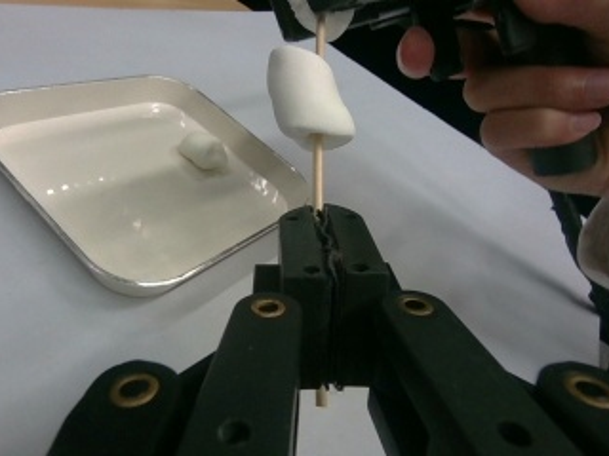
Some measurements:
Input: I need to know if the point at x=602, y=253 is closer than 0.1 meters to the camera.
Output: No.
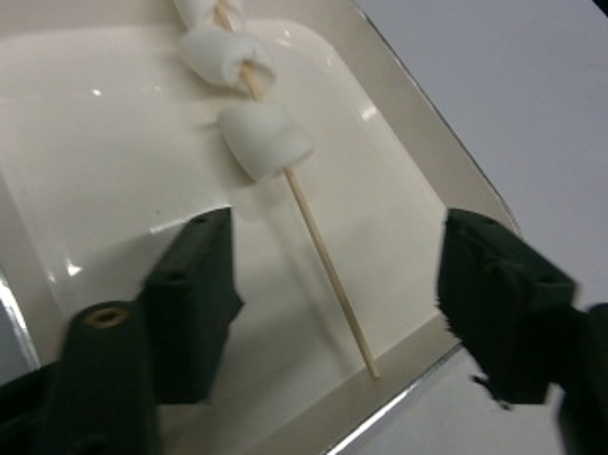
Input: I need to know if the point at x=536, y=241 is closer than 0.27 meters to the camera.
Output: Yes.
